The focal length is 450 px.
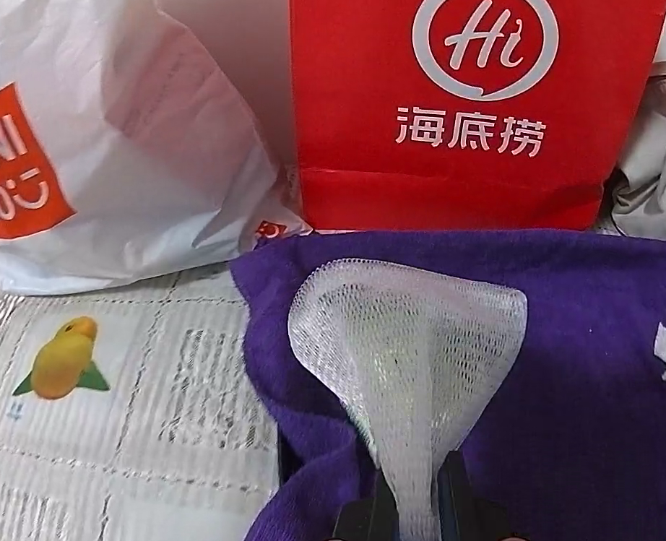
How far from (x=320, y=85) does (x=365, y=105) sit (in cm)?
3.1

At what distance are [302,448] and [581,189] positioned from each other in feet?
0.84

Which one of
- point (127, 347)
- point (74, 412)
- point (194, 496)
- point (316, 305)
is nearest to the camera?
point (316, 305)

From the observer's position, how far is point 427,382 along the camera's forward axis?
122 millimetres

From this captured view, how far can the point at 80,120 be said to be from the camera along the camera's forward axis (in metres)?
0.18

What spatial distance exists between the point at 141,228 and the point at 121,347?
75mm

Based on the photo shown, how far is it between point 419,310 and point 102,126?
6.80 inches

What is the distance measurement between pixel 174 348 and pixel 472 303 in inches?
7.49

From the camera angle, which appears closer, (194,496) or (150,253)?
(194,496)

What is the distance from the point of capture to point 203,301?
0.29 m

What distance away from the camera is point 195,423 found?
8.78 inches

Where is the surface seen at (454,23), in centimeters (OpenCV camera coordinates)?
(6.0, -14.4, 21.9)

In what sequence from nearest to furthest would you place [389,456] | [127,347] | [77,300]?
[389,456] → [127,347] → [77,300]

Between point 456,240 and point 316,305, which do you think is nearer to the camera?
point 316,305

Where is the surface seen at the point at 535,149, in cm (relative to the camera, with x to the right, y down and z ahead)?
(12.9, -8.5, 26.5)

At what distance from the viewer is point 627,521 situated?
0.16m

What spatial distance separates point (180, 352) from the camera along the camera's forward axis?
10.15 inches

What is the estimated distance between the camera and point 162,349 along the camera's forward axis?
26.0 cm

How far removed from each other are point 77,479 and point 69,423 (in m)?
0.04

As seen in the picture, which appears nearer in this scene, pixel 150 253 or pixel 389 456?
pixel 389 456

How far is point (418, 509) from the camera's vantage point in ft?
0.33

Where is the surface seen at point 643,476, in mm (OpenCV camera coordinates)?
(164, 106, 176)

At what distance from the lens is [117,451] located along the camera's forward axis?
0.21 meters
